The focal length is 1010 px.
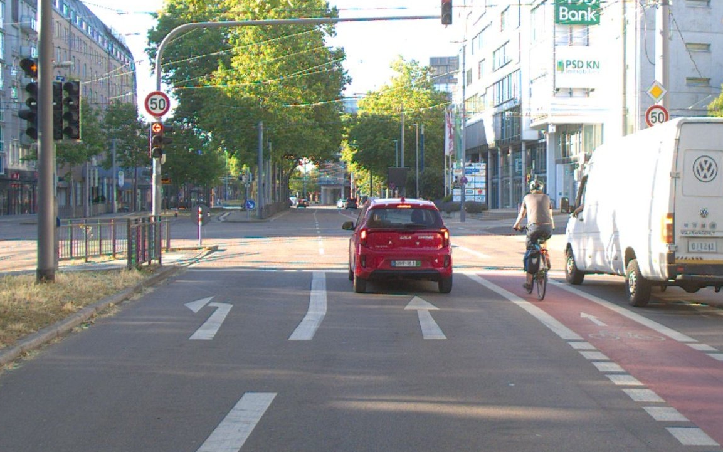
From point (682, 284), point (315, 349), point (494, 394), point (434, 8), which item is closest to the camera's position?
point (494, 394)

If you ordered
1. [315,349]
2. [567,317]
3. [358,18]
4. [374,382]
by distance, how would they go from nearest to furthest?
[374,382]
[315,349]
[567,317]
[358,18]

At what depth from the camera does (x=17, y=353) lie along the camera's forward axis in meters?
9.67

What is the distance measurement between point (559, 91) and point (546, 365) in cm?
6990

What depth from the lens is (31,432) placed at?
6.78 meters

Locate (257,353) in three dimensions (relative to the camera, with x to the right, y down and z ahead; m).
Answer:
(-1.01, 1.19, 10.07)

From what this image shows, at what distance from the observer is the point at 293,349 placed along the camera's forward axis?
1030cm

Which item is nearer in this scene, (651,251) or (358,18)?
(651,251)

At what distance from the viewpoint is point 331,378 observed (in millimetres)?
8694

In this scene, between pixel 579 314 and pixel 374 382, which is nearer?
pixel 374 382

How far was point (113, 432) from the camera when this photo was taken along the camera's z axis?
22.2 ft

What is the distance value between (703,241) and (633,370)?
4942 mm

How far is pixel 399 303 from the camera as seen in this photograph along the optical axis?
583 inches

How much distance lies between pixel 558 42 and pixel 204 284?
63369 millimetres

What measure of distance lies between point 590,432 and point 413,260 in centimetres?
962

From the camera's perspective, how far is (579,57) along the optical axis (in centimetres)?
7665

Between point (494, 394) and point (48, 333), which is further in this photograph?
point (48, 333)

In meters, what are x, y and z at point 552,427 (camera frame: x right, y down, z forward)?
(1.29, 1.30, 6.81)

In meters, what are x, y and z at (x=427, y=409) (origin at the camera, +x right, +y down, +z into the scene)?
(0.49, 1.28, 7.43)

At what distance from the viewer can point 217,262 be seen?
24.1m

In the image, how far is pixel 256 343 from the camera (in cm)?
1070

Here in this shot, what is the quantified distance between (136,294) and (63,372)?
6884mm

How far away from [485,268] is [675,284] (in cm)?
785
